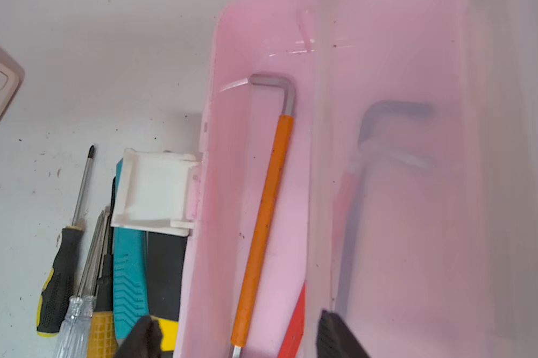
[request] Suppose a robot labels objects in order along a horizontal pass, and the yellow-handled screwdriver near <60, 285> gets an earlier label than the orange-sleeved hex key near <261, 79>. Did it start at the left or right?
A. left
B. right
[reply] A. left
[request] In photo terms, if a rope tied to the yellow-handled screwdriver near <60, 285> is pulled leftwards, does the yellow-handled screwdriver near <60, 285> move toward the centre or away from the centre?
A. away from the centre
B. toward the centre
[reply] A. away from the centre
